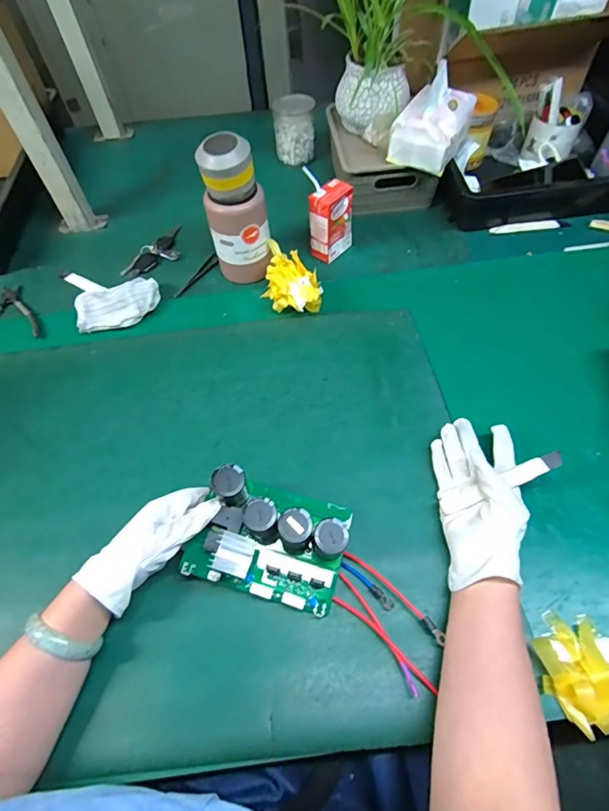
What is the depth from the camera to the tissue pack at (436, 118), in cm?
69.4
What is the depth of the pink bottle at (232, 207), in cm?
63.5
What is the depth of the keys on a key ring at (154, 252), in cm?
76.4
